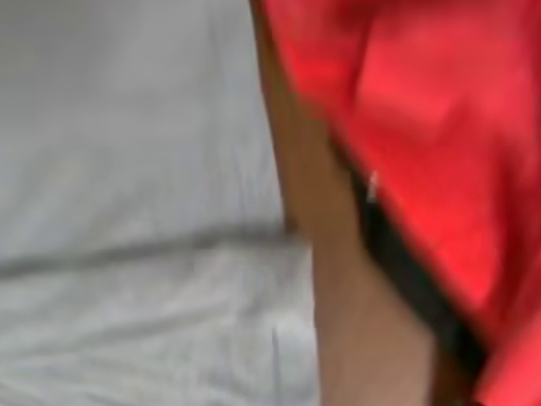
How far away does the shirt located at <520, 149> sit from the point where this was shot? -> 25.0 centimetres
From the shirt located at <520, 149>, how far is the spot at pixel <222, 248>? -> 14.2 centimetres
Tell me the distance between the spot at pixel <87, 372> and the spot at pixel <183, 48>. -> 17.9 centimetres
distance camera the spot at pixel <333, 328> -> 27.4 centimetres
